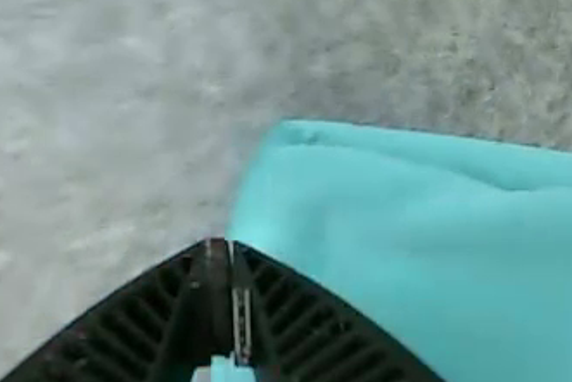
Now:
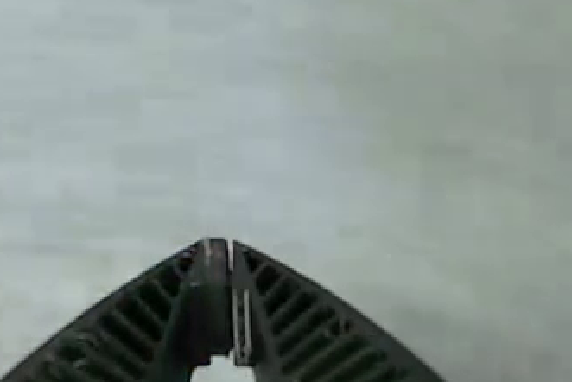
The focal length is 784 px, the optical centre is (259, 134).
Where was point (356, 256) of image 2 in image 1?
[36, 255]
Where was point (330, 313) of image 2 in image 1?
on the gripper
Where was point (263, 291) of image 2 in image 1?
on the gripper
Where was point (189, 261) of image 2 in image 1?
on the gripper
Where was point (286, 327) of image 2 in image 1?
on the gripper
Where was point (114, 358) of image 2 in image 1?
on the gripper
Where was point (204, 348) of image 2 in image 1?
on the gripper
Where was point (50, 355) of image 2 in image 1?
on the gripper
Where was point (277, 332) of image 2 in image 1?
on the gripper
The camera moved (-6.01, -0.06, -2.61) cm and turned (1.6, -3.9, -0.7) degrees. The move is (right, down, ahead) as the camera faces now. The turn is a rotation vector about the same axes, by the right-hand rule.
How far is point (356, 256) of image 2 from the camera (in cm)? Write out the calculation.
Same point in image 1: (36, 255)
Lens distortion: small
Corrected for the turn = (36, 255) rotated by (-1.6, 3.9, 0.7) degrees = (90, 273)
Shift in x = 90 - 356 = -266 px
Pixels from centre = 90 - 259 = -169 px
Depth = (focal length · move right - pixels from centre · move ahead) / shift = (784 · (-6.01) - (-169) · (-2.61)) / (-266) = (-4711.84 - 441.09) / (-266) = -5152.93 / (-266) = 19.4 cm
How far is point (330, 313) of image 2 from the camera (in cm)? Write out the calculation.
Same point in image 1: it moves with the camera, so can't triangulate
Estimated depth ≈ 10.7 cm
